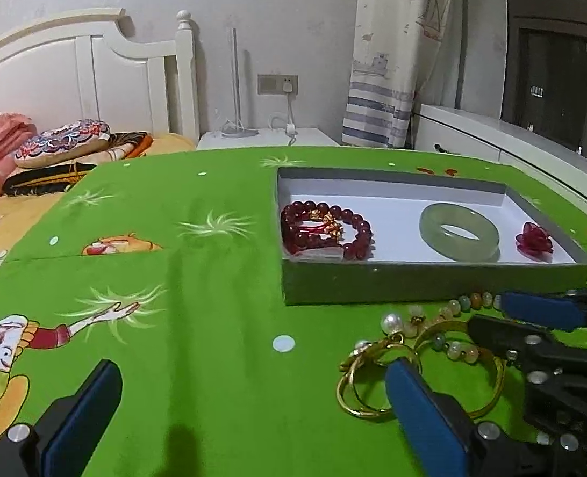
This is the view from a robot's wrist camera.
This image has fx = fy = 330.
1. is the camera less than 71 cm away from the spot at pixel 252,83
nope
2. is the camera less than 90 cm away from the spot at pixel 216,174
yep
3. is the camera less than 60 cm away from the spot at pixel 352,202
yep
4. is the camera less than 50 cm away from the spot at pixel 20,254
yep
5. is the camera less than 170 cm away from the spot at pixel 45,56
yep
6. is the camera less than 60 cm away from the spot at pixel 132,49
nope
